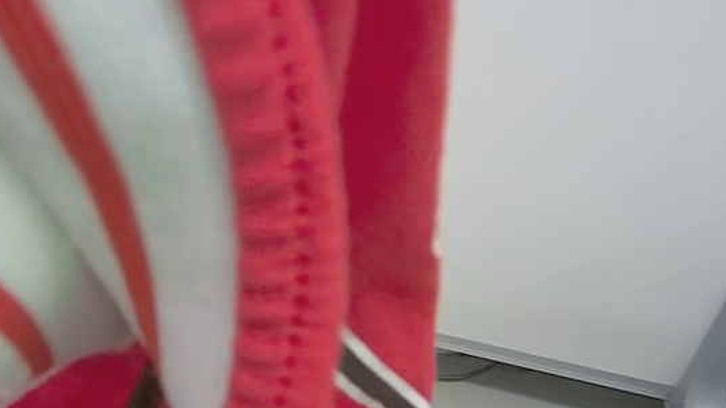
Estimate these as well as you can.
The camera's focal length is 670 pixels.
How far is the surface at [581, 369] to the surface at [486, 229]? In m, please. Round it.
about 0.20 meters
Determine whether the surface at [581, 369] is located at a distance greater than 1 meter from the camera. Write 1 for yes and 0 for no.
0
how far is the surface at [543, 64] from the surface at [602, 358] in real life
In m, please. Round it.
about 0.32 meters
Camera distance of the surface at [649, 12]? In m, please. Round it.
about 0.59 meters
